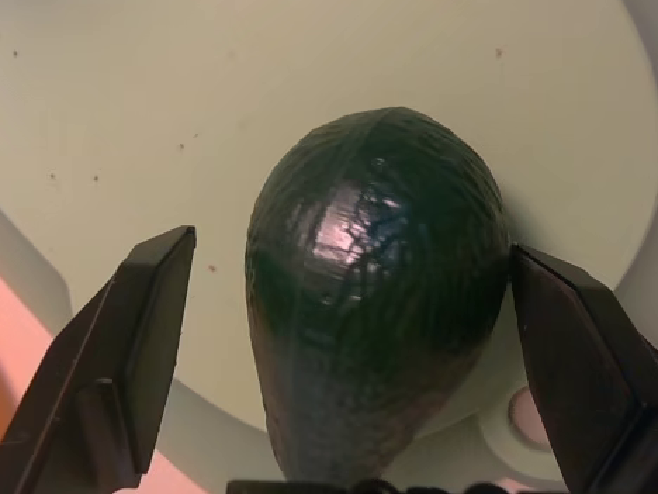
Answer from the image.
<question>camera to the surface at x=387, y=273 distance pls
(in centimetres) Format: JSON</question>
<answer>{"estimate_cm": 9.6}</answer>
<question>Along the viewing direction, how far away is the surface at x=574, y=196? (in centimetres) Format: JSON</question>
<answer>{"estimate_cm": 13.6}</answer>
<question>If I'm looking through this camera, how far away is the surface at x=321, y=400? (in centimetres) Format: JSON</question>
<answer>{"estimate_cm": 10.5}</answer>
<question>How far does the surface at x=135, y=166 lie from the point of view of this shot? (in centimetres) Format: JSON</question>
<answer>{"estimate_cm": 17.6}</answer>
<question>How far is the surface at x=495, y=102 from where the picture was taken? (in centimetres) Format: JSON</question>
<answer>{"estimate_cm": 13.7}</answer>
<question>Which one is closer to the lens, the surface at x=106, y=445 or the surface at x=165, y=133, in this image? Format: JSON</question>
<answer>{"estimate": "surface at x=106, y=445"}</answer>
